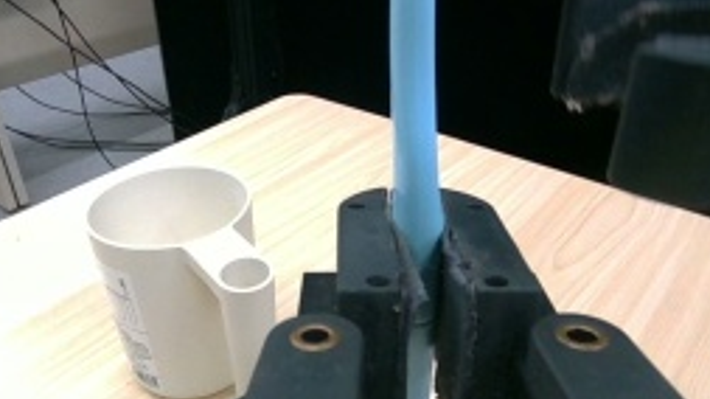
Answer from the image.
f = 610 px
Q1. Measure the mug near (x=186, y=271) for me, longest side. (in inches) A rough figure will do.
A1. 4 in.

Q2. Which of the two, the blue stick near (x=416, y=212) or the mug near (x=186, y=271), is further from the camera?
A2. The mug.

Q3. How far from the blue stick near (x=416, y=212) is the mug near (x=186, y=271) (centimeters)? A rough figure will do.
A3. 19 cm.

